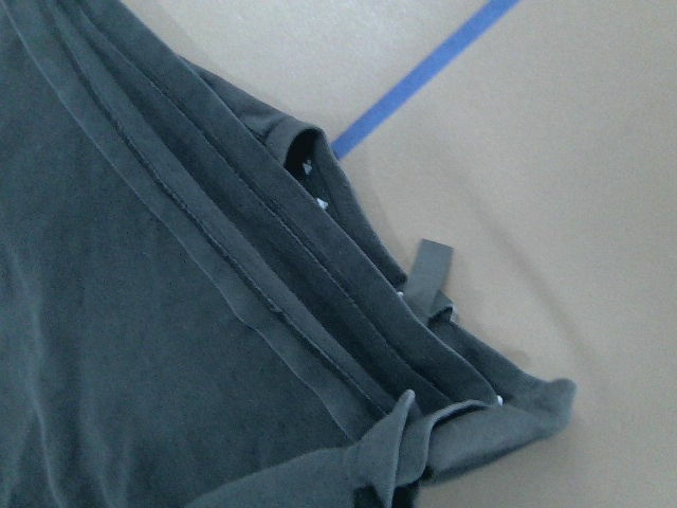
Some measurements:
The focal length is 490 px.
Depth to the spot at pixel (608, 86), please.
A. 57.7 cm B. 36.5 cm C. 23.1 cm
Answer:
C
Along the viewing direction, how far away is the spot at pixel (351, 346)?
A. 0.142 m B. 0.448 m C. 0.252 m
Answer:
C
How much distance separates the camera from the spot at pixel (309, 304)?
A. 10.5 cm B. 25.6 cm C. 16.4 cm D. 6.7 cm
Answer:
B
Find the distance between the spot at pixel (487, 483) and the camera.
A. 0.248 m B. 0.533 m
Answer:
A
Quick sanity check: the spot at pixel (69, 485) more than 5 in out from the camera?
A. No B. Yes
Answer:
B
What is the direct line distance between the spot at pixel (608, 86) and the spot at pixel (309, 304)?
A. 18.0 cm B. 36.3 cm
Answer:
A
